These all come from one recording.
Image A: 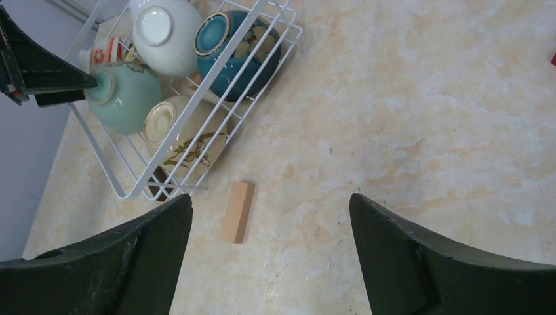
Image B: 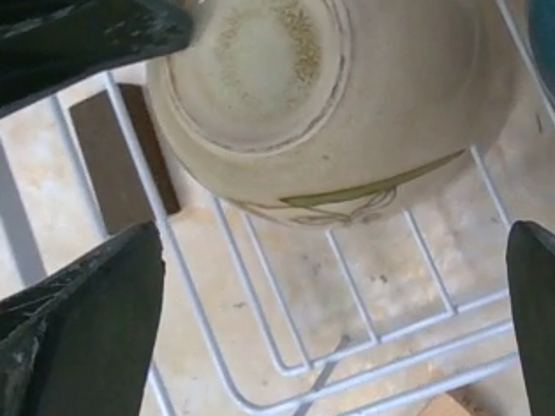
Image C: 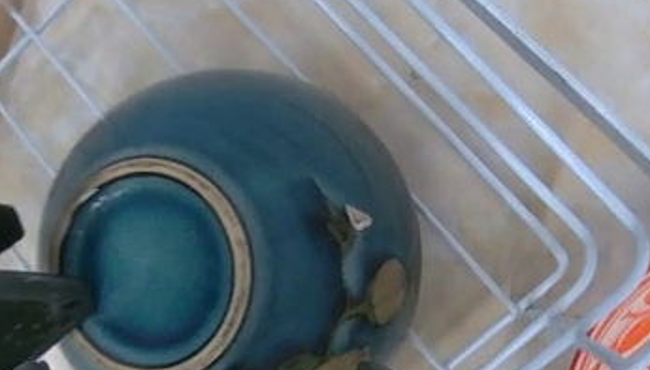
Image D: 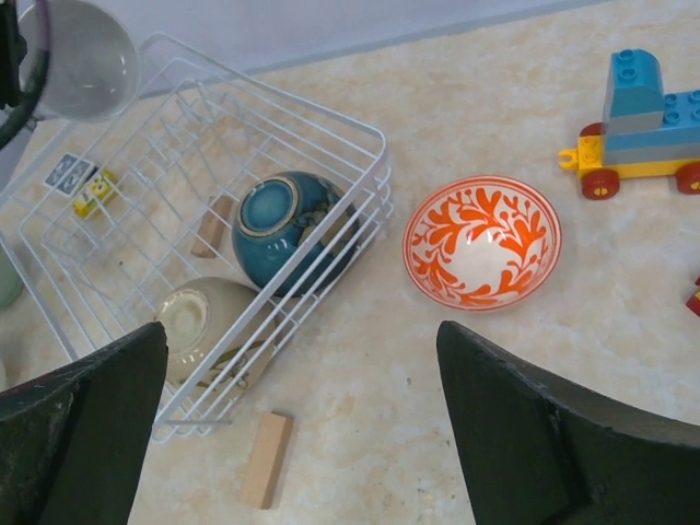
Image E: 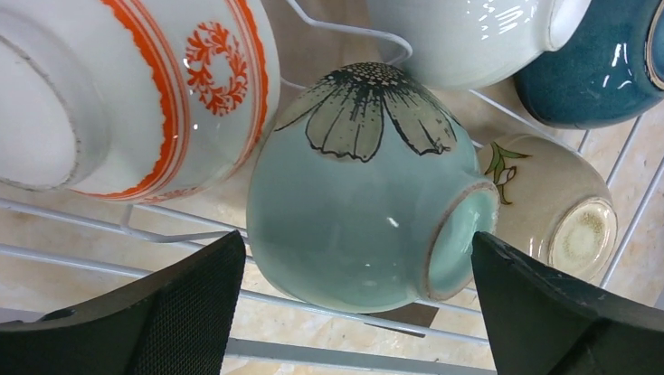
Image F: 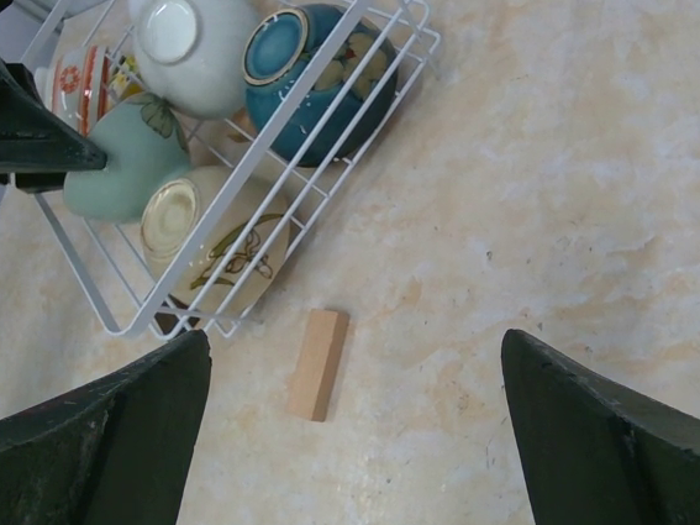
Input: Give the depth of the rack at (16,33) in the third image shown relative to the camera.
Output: 33.2 centimeters, roughly.
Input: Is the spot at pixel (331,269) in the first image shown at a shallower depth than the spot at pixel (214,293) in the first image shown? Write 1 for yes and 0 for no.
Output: 1
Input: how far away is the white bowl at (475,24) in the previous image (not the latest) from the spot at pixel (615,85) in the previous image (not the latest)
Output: ~12.4 centimeters
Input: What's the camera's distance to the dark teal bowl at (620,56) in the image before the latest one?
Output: Maybe 20.2 centimeters.
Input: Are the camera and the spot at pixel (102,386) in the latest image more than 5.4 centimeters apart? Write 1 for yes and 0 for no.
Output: 1
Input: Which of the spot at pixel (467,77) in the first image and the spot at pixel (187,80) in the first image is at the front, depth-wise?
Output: The spot at pixel (467,77) in the first image is the nearer one.
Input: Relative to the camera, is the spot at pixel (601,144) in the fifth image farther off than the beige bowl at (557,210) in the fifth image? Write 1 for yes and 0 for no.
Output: 1
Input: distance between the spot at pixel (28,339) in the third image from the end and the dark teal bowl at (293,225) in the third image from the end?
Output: Roughly 43.4 centimeters.
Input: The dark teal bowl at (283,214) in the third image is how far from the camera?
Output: Roughly 21.1 centimeters.
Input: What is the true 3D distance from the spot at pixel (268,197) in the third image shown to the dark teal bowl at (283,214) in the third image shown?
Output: Straight line: 0.6 centimeters.
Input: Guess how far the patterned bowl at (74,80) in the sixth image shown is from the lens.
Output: Depth: 50.2 centimeters.
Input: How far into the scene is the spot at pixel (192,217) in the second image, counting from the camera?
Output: The camera is 33.4 centimeters from the spot at pixel (192,217) in the second image.
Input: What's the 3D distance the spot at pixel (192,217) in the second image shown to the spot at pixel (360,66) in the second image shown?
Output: ~14.6 centimeters
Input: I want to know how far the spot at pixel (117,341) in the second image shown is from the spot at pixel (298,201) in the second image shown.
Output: About 10.3 centimeters apart.
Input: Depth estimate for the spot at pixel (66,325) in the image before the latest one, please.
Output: Approximately 6.5 centimeters.
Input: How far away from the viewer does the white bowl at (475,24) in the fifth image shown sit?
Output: Roughly 14.8 centimeters from the viewpoint.
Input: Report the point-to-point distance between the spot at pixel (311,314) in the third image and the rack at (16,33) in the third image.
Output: Around 19.8 centimeters, point to point.
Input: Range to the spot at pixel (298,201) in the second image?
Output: Approximately 21.8 centimeters.
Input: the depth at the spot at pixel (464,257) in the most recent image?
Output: I'd say 34.6 centimeters.
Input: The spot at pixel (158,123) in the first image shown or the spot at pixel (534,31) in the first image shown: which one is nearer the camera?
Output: The spot at pixel (534,31) in the first image shown is closest.
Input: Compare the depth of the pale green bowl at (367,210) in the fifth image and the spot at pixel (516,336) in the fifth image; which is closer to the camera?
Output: The spot at pixel (516,336) in the fifth image, by the look of it.
